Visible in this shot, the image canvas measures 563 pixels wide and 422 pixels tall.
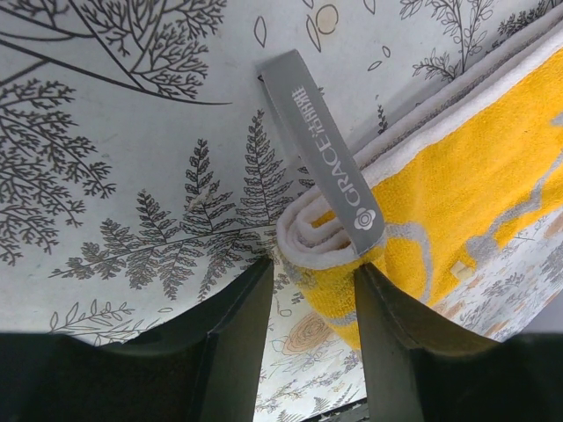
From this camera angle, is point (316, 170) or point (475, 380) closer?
point (475, 380)

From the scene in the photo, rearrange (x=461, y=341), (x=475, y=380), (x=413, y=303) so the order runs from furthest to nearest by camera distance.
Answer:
(x=413, y=303) → (x=461, y=341) → (x=475, y=380)

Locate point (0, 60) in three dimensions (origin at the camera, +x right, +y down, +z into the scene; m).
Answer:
(-0.051, -0.028, 0.074)

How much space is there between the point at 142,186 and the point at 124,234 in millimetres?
16

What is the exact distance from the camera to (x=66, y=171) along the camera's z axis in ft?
0.30

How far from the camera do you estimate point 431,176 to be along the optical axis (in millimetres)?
140

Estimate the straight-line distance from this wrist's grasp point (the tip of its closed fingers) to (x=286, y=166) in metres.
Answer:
0.04

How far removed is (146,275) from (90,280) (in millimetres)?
16

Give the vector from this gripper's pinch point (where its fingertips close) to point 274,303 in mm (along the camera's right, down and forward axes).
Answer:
(-15, 21, 23)

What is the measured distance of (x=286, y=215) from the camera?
13.5 cm

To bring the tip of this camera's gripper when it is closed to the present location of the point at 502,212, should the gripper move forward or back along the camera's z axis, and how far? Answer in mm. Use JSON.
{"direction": "forward", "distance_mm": 48}

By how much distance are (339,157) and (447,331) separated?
0.06 m

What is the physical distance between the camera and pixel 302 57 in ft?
0.34

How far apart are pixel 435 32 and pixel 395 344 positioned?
10.3 centimetres

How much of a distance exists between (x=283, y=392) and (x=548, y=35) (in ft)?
0.77

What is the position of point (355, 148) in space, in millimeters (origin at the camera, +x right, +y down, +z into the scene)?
(27, -23, 135)

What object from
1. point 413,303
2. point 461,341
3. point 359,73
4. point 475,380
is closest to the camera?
point 475,380

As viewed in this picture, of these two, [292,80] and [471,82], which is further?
[471,82]

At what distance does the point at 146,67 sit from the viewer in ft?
0.28

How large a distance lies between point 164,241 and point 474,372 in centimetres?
9.7

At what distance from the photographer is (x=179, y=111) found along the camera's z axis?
96mm

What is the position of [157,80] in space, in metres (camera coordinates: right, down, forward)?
(-0.028, -0.030, 0.089)

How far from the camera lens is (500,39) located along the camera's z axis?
0.452 ft

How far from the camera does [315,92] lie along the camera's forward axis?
0.346 ft

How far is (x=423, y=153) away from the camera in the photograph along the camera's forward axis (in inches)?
5.14

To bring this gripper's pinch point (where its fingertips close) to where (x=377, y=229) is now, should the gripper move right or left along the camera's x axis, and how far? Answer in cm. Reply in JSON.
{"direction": "right", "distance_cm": 1.9}

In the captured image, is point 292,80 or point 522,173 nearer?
point 292,80
